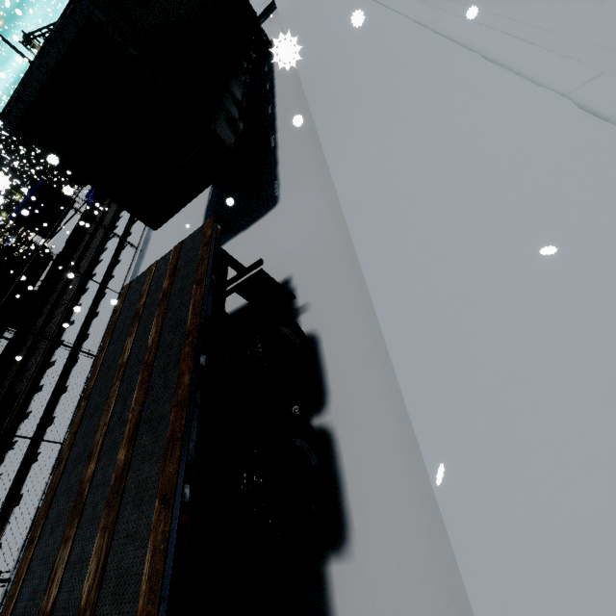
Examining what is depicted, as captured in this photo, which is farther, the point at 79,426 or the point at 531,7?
the point at 531,7

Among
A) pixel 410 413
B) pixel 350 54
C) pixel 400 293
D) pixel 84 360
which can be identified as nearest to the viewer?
pixel 410 413

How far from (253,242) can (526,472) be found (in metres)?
5.73

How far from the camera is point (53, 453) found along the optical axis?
6.24 metres

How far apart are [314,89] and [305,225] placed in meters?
4.25

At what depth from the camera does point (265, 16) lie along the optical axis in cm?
2169

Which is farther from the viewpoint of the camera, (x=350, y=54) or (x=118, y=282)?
(x=118, y=282)

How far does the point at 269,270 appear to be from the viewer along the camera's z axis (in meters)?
5.57

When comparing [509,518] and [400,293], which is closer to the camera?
[509,518]

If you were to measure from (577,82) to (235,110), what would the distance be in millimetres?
6233

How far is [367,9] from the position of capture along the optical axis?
8062 mm

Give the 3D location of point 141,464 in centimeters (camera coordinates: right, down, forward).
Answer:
(-128, 121, 238)

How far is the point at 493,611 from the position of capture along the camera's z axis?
1724 millimetres

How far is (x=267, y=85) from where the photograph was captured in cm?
1219

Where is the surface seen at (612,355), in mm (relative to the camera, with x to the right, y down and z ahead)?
(1922, 301, 1943)

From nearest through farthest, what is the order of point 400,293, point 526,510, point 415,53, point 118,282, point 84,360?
point 526,510 → point 400,293 → point 415,53 → point 84,360 → point 118,282

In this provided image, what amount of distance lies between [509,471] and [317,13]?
1472 centimetres

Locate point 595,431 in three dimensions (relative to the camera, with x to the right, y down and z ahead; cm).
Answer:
(170, 73, 182)

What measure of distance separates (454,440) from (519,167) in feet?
8.67

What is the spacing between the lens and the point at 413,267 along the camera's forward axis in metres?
3.17

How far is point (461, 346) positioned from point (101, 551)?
3.05 m

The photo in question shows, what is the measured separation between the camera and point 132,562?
1.95 meters

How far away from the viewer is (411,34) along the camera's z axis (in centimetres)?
580
